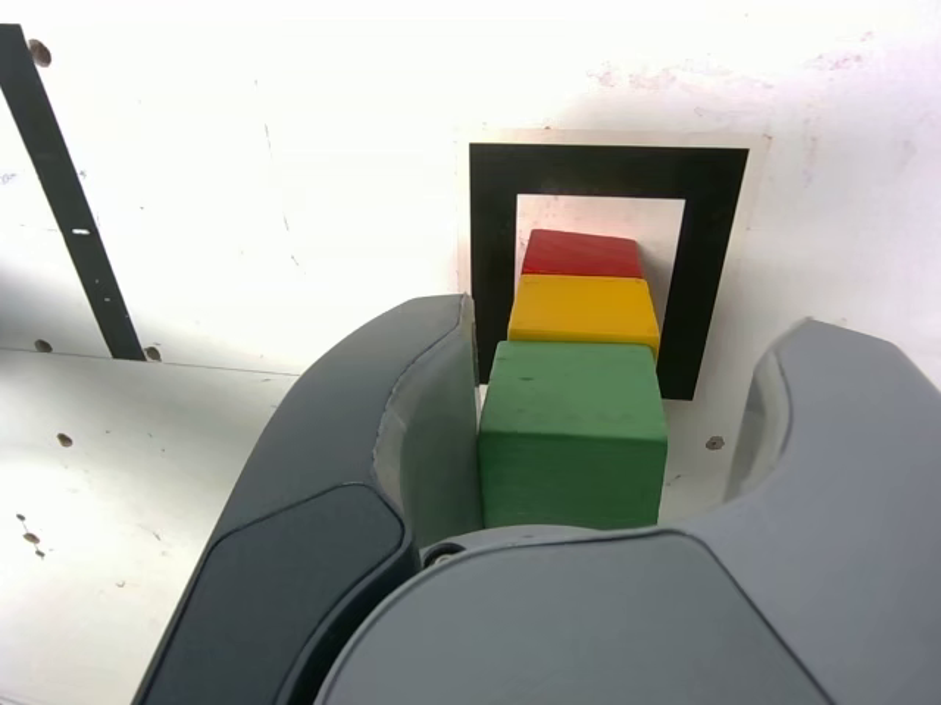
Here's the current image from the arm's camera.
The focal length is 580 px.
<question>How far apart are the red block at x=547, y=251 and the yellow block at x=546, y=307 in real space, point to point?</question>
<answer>Straight line: 4.6 cm.</answer>
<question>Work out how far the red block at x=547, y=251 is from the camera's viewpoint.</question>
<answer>20.6 cm from the camera.</answer>
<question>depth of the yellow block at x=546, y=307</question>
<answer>The depth is 16.7 cm.</answer>
